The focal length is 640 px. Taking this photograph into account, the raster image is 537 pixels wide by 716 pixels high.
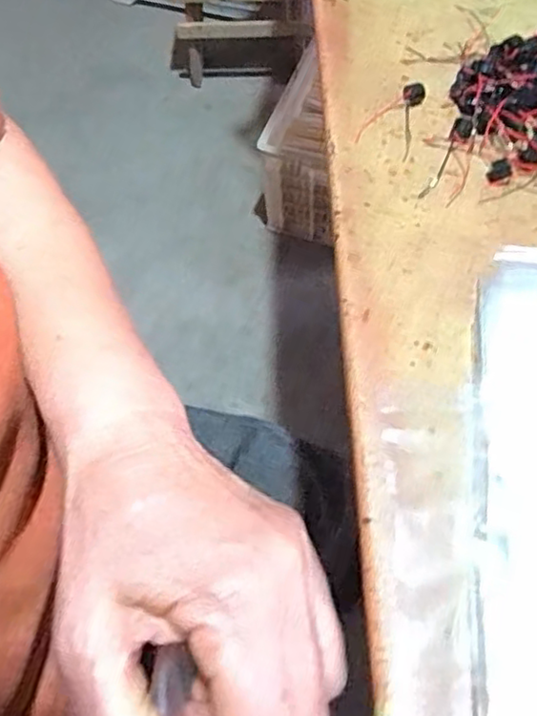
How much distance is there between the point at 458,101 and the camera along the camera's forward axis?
36.6 centimetres

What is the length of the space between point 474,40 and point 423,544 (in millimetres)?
326

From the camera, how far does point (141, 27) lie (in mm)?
1723

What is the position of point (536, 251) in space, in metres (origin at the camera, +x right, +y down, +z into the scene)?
(0.137, -0.055, 0.314)

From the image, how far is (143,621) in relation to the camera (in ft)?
0.741

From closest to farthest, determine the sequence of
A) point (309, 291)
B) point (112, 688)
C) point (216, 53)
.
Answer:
point (112, 688)
point (309, 291)
point (216, 53)

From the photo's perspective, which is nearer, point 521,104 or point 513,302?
point 513,302

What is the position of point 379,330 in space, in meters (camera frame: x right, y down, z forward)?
(0.052, -0.015, 0.300)

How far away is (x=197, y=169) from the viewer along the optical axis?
1.401 meters

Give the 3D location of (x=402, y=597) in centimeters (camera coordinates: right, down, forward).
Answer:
(4.9, 8.1, 25.1)

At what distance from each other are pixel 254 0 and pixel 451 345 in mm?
1336

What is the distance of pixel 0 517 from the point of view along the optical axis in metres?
0.283

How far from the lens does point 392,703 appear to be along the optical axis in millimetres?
238

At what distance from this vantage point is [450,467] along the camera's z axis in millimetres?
272

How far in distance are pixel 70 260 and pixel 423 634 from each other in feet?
0.716

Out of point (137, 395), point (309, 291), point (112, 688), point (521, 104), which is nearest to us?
point (112, 688)

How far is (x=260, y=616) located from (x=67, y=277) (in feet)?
0.564

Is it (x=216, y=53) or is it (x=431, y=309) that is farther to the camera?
(x=216, y=53)

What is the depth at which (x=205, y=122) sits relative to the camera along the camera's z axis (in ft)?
4.661

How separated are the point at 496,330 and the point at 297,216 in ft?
3.087

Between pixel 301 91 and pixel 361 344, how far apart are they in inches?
41.73

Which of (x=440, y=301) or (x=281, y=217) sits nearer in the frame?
(x=440, y=301)

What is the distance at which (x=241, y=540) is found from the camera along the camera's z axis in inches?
8.93
